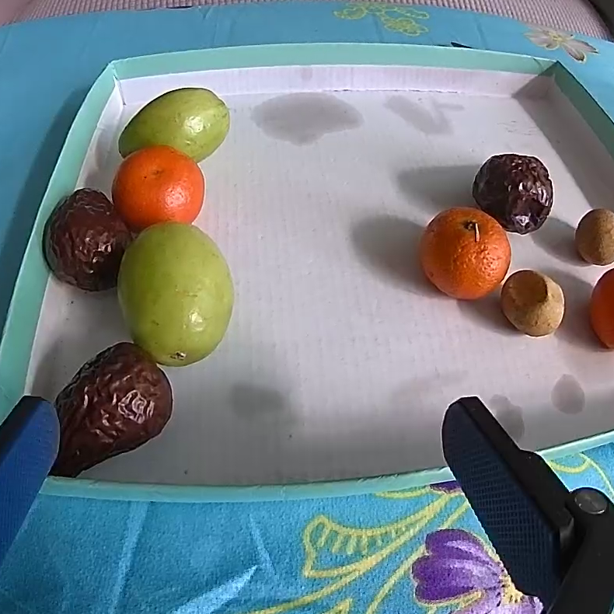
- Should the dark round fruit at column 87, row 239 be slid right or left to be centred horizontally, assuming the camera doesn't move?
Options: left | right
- right
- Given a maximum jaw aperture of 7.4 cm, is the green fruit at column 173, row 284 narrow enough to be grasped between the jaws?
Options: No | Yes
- Yes
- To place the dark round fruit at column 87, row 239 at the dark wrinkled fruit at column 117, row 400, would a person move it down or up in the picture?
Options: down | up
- down
